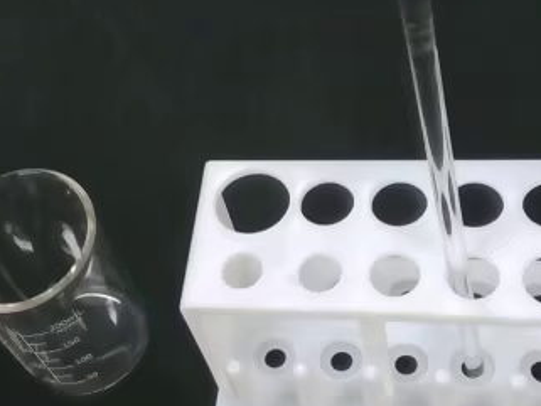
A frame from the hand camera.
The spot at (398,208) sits 42.0cm from the camera.
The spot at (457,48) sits 56.4cm from the camera.
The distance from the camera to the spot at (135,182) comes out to 54.6cm.
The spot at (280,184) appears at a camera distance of 43.5cm.
